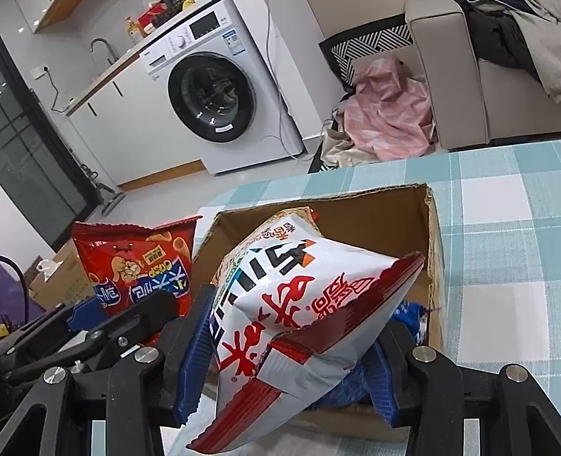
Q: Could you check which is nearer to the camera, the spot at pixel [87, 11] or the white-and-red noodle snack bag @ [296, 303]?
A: the white-and-red noodle snack bag @ [296, 303]
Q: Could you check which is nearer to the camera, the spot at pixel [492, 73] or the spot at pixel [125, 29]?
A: the spot at pixel [492, 73]
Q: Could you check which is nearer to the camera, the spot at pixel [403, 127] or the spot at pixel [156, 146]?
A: the spot at pixel [403, 127]
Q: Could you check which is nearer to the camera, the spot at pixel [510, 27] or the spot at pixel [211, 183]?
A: the spot at pixel [510, 27]
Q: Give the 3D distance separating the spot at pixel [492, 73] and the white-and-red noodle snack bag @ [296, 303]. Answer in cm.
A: 108 centimetres
